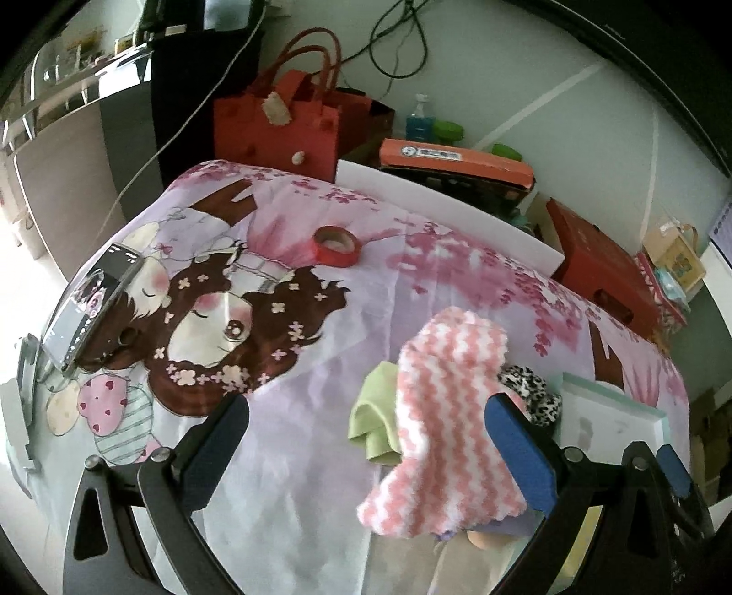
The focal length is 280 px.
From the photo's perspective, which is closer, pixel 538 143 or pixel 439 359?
pixel 439 359

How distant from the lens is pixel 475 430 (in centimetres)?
17.1

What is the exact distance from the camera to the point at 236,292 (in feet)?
0.819

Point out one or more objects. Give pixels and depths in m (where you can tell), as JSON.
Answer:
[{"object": "phone", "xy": [92, 304]}, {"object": "pink-and-white zigzag cloth", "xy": [446, 425], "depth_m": 0.170}, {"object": "green cloth", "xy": [372, 423], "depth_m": 0.189}, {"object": "orange-lidded box", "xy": [457, 160], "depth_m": 0.341}, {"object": "red tape roll", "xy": [336, 244], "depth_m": 0.318}, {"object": "red bag", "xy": [279, 130], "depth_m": 0.408}]

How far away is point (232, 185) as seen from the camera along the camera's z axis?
357mm

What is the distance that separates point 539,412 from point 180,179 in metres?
0.566

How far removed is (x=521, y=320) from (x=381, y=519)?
27.4cm

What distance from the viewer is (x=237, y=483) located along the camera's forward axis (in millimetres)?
157

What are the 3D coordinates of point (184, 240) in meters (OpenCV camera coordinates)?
(-0.206, -0.085, 0.266)

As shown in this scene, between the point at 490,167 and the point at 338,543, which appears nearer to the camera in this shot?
the point at 338,543

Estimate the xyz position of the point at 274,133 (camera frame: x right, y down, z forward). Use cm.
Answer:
(-16.4, -32.9, 41.3)

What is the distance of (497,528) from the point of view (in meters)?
0.135

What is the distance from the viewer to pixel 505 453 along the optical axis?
0.085 m

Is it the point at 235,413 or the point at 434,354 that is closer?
the point at 235,413

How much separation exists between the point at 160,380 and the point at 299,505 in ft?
0.493

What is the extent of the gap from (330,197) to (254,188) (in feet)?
0.384

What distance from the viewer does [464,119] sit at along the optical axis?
511 millimetres

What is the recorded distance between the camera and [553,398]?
199mm
